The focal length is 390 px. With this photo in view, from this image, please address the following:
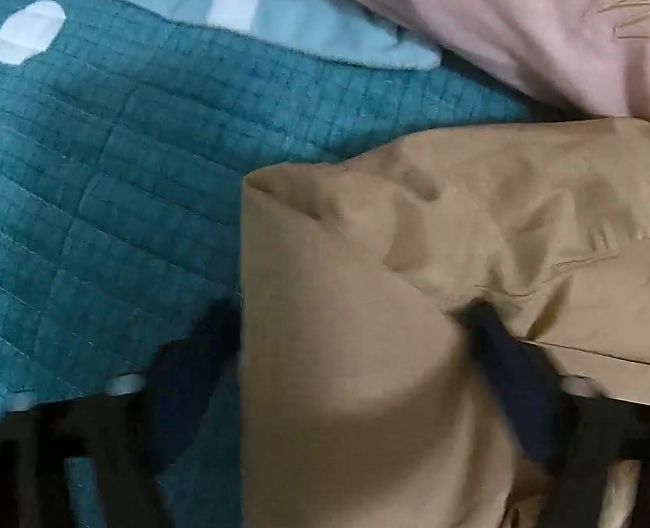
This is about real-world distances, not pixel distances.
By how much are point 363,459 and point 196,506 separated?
0.198 feet

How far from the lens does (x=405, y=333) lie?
0.303ft

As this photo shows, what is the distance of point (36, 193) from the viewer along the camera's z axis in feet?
0.332

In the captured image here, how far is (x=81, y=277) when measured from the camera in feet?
0.335

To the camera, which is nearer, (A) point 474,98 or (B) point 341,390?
(B) point 341,390

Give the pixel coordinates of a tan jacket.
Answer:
[512,229]

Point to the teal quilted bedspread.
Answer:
[0, 190]

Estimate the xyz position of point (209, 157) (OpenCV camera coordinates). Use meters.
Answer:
(-0.034, -0.030, 0.110)

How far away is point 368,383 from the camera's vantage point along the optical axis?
87 millimetres

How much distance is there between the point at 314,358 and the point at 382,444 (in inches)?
1.02

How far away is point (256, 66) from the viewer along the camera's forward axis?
11.4 centimetres

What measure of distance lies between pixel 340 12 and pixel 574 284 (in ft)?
0.381

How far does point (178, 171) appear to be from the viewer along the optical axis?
108 millimetres

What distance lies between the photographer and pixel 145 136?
0.108 meters

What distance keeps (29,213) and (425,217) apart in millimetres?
120

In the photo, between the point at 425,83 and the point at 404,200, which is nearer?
the point at 404,200

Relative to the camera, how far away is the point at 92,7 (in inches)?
4.15

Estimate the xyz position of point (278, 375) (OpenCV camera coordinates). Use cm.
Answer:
(-1.1, 2.6, 8.9)
